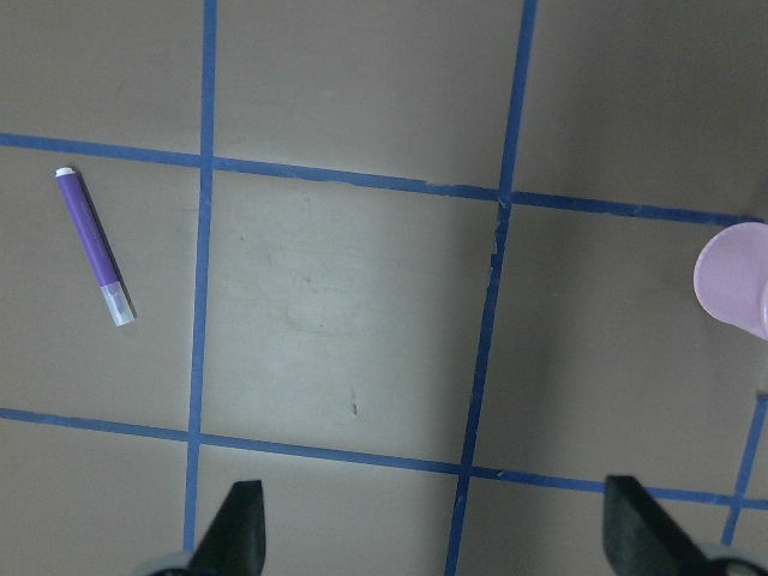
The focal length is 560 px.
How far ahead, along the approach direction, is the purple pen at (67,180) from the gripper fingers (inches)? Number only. 11.6
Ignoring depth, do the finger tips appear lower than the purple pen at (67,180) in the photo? yes
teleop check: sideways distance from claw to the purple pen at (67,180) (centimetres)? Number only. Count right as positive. -26.9
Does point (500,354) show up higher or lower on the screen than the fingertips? higher
